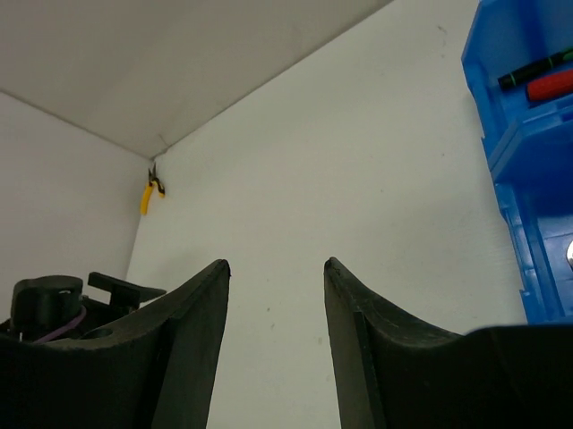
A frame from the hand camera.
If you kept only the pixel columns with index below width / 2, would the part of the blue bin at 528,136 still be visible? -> No
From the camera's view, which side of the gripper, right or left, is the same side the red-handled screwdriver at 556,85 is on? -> Right
